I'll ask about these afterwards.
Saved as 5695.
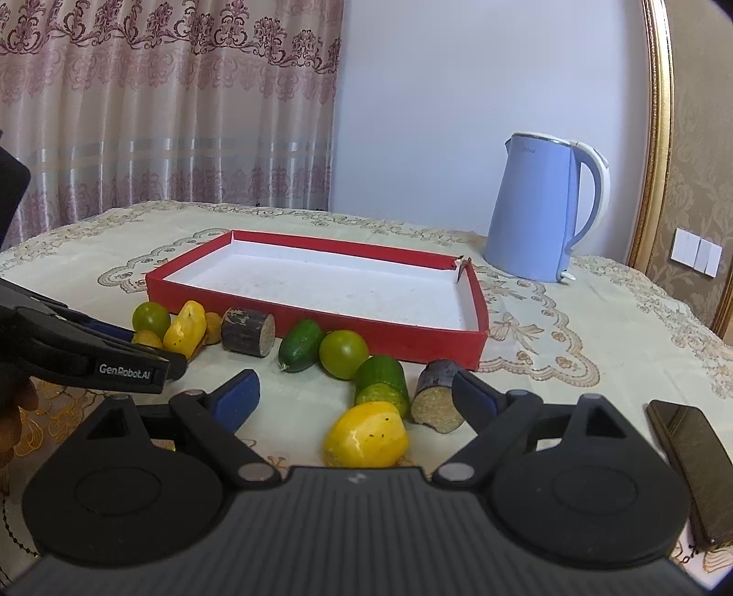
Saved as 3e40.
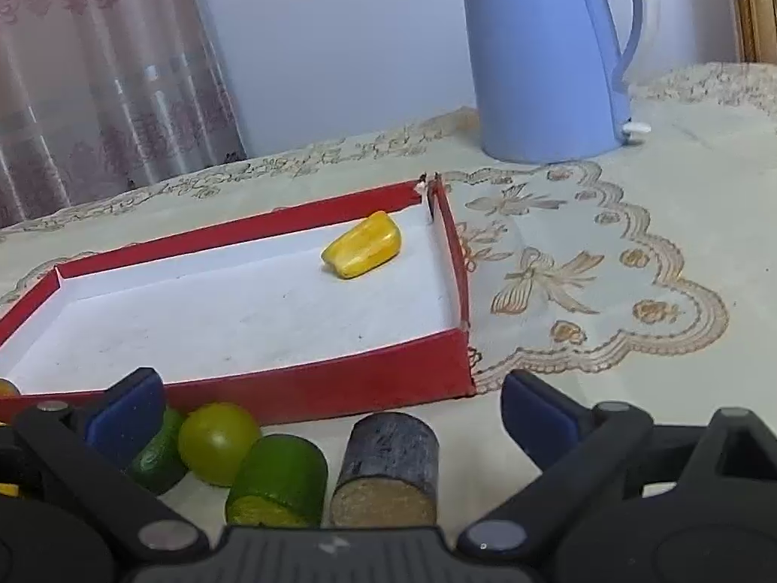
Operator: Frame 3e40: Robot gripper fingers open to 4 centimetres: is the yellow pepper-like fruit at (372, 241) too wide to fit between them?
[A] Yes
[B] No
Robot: B
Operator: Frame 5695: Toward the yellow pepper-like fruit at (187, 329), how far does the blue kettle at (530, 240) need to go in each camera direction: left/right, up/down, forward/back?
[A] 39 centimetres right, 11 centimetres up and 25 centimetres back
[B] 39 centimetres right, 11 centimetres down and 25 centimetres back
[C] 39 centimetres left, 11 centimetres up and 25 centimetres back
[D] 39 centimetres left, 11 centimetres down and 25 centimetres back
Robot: D
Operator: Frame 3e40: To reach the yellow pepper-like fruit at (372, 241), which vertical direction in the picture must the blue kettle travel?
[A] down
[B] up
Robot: A
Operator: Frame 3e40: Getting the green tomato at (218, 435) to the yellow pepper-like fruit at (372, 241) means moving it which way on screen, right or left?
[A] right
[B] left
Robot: A
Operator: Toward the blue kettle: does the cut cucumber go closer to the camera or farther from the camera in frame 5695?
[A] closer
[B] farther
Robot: B
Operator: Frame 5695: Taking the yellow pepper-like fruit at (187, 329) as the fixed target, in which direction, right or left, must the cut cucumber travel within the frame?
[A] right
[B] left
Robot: B
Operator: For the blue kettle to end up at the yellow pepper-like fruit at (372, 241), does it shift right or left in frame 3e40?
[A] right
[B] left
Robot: B
